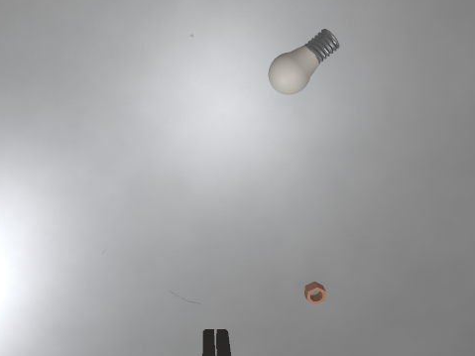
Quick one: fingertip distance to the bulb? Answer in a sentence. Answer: The fingertips are 13.6 centimetres from the bulb.
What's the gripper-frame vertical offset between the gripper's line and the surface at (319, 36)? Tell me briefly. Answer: Approximately 11.0 centimetres up.
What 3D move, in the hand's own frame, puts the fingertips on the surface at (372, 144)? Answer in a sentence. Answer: Move the gripper 10.3 centimetres to the right, 4.6 centimetres up and 10.2 centimetres forward.
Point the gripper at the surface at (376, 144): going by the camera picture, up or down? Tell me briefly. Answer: Direction: up.
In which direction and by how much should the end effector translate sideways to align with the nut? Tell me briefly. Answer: Maybe 7.7 centimetres to the right.
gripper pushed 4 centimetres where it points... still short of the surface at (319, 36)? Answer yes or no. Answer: yes
